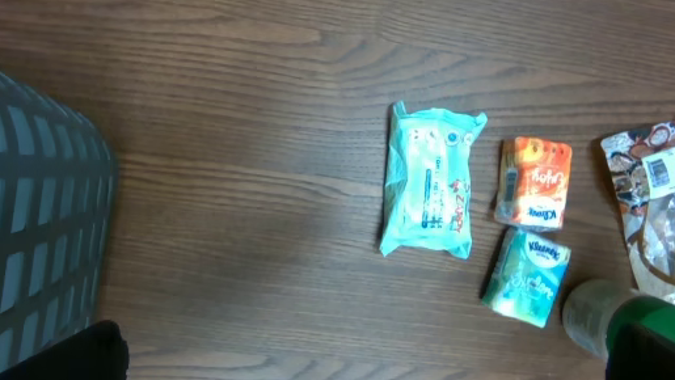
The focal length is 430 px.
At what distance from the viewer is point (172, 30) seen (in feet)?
1.16

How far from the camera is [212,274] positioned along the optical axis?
364 millimetres

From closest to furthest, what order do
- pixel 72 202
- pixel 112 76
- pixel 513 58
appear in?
pixel 72 202, pixel 112 76, pixel 513 58

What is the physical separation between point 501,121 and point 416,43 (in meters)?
0.10

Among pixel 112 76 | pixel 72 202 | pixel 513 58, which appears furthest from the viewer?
pixel 513 58

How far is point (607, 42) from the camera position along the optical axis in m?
0.39

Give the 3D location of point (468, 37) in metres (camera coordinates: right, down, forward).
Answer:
(0.116, -0.135, 0.376)

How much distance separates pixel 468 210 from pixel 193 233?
242mm

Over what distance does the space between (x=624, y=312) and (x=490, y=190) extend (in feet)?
0.46

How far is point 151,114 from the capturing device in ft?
1.16

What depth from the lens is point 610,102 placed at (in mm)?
391

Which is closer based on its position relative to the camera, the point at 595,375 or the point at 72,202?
the point at 72,202

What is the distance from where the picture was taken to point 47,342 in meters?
0.24

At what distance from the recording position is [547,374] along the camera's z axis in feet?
1.31

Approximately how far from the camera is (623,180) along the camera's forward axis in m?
0.37

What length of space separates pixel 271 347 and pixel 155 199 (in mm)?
162

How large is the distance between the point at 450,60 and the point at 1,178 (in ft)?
1.08

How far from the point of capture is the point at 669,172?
36.5cm

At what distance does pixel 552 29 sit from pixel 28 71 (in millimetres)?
447

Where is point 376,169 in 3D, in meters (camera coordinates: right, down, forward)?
(0.034, -0.018, 0.373)

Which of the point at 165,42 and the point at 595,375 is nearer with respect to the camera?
the point at 165,42

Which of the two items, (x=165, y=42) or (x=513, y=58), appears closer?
(x=165, y=42)

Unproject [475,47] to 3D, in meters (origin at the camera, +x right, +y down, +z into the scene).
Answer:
(0.122, -0.126, 0.377)
